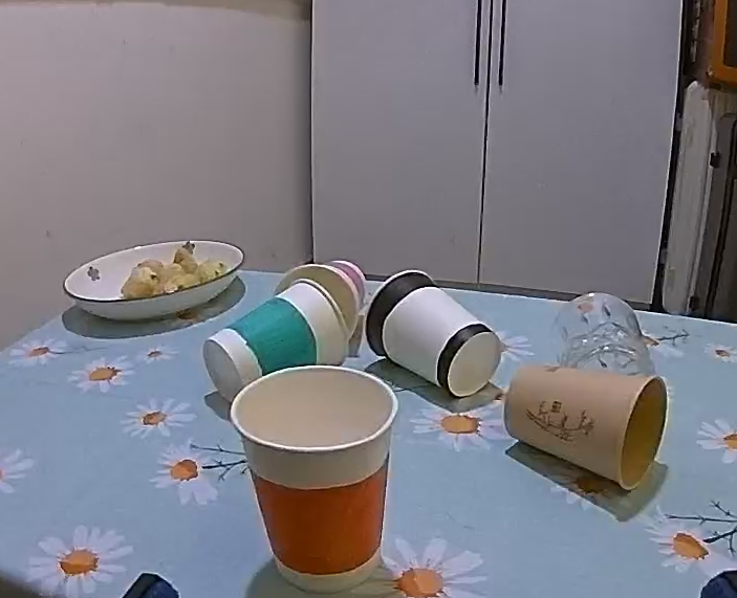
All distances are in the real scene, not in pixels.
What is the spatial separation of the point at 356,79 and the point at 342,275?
53.72 inches

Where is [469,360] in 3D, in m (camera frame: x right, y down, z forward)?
(0.072, 0.044, 0.455)

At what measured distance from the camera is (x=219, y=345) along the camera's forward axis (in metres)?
0.445

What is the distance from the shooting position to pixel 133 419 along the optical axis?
448 mm

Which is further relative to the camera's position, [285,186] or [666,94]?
[285,186]

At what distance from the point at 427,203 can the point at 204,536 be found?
5.142 feet

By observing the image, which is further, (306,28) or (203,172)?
(306,28)

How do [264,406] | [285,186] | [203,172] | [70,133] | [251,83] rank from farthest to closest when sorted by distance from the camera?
[285,186], [251,83], [203,172], [70,133], [264,406]

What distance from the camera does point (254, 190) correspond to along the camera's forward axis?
164.7 centimetres

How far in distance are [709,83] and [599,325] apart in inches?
46.50

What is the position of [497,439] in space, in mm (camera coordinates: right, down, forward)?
(85, 92, 413)

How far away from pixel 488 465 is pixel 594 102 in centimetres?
144.8

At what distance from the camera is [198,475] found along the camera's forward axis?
1.248 ft

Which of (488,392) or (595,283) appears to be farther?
(595,283)

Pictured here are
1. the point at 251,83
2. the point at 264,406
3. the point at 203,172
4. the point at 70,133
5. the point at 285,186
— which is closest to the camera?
the point at 264,406

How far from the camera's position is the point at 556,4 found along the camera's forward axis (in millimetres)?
1526

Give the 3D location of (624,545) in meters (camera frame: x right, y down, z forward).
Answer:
(0.136, 0.129, 0.306)

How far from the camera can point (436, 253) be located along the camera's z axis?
1858 mm

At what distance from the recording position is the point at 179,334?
0.596 m

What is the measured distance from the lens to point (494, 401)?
462 mm

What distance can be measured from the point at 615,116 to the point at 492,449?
1.430 m

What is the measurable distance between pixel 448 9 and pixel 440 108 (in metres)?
0.281

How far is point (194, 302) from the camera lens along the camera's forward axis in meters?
0.629
